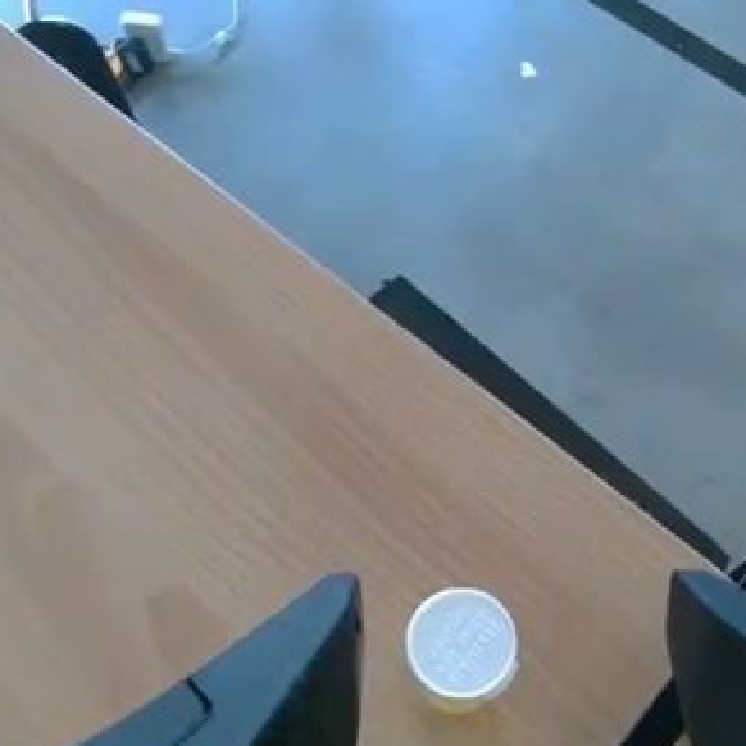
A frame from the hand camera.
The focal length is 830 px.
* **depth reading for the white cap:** 20 centimeters
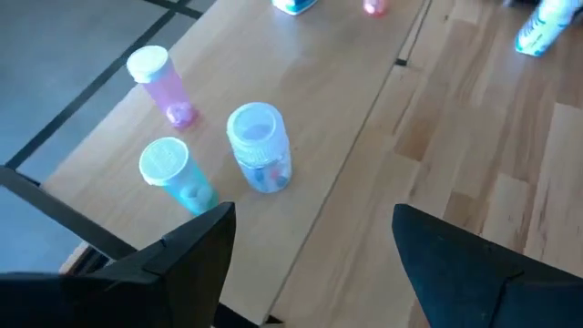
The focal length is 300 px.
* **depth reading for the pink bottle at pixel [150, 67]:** 18 centimeters
